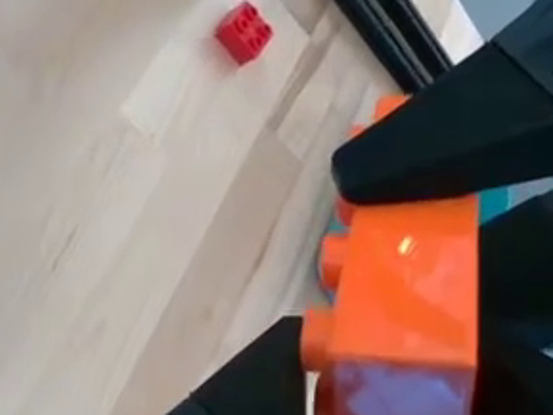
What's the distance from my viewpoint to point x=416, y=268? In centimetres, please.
about 9.1 cm

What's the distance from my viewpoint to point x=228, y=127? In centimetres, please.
about 46.7 cm

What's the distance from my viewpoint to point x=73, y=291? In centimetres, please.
about 36.0 cm

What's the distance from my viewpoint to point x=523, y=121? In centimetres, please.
about 9.5 cm

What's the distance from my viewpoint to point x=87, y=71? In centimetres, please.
about 39.4 cm

